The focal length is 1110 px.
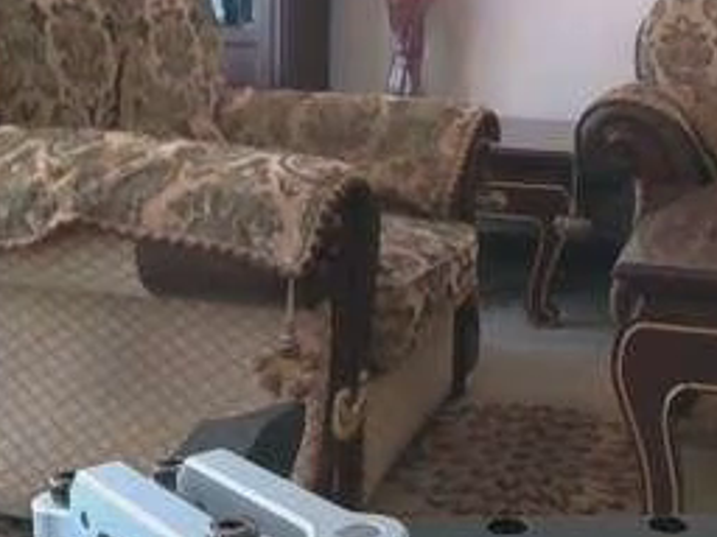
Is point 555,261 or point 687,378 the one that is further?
point 555,261

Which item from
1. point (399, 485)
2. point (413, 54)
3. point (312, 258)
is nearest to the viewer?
point (312, 258)

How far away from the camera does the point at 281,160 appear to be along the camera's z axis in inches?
61.57

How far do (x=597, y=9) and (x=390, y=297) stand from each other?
212.2 cm

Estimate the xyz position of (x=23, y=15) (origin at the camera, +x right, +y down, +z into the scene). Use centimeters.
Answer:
(-54.9, -42.3, 188.6)

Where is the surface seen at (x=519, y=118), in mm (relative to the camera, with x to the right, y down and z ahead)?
(549, -510, 3703)

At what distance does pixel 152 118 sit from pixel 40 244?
59.2 centimetres

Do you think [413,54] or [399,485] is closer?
[399,485]

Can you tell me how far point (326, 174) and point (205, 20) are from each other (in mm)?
1119

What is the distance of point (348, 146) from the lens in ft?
7.93

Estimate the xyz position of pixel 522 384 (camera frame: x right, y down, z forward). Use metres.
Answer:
(0.394, 0.274, 2.642)

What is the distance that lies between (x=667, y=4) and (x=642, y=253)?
1.80m

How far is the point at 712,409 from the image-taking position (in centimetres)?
246.4

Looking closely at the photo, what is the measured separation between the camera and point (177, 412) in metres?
1.77

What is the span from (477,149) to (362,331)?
0.79 meters

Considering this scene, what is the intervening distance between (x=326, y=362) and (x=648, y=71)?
2.00 m

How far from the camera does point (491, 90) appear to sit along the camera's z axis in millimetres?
3753

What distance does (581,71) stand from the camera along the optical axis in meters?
3.68

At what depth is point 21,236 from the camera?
160.0 cm

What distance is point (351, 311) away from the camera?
5.674 feet

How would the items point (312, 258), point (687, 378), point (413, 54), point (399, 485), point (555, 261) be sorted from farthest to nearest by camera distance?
point (413, 54) → point (555, 261) → point (399, 485) → point (687, 378) → point (312, 258)

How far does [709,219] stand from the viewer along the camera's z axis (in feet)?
6.65

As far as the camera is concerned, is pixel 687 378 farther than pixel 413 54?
No
